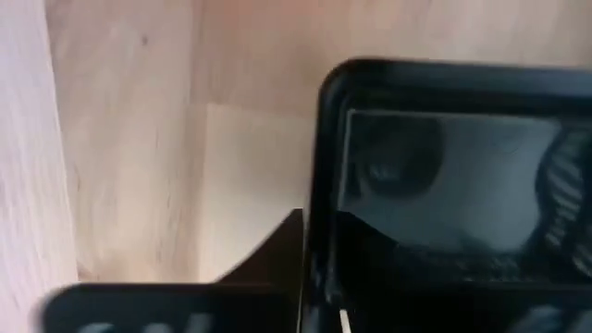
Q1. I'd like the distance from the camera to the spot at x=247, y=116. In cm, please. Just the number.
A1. 10.6

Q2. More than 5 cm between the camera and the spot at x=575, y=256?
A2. Yep

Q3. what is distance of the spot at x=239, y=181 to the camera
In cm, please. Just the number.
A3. 11.4

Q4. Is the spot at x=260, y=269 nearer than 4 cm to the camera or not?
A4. Nope

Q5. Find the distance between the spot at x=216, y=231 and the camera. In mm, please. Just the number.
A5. 121

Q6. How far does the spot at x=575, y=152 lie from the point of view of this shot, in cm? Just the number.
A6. 10.8

